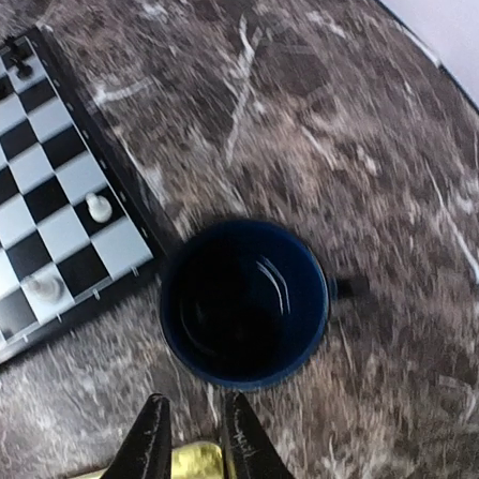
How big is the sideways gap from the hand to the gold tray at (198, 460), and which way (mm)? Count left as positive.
-2
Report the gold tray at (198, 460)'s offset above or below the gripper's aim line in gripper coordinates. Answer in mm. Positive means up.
-164
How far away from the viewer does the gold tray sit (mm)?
226
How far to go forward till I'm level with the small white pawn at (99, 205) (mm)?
175
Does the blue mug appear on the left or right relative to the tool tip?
right
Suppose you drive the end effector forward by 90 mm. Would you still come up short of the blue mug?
yes
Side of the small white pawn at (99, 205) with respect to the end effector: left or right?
left
